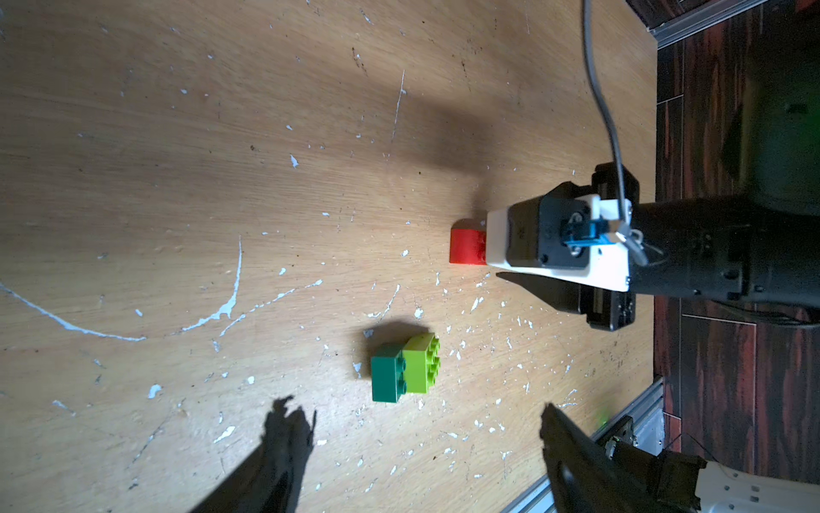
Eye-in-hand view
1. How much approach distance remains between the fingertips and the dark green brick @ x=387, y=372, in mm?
91
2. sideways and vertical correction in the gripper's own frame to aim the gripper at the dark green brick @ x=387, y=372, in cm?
left 2.4; down 7.7
